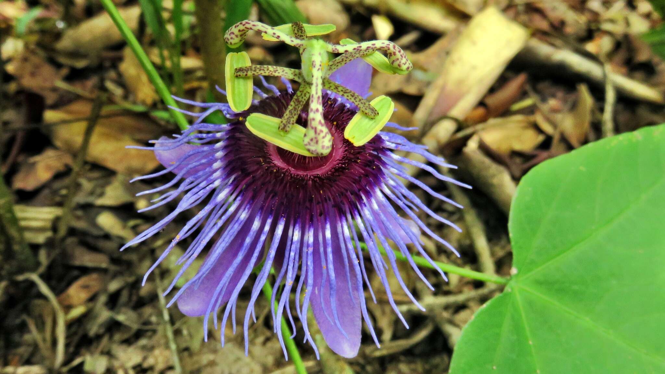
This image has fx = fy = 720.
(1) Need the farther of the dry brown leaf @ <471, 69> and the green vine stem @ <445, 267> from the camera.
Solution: The dry brown leaf
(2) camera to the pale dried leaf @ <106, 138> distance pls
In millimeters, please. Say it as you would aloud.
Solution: Two hundred eleven millimetres
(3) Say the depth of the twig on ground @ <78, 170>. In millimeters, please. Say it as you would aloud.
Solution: One hundred ninety-one millimetres
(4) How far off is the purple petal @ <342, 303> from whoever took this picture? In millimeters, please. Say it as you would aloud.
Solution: One hundred fifty-five millimetres
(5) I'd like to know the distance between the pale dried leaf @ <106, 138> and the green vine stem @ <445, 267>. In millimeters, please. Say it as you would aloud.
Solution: One hundred six millimetres
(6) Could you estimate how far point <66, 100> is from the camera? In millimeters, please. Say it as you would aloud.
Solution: Two hundred nineteen millimetres
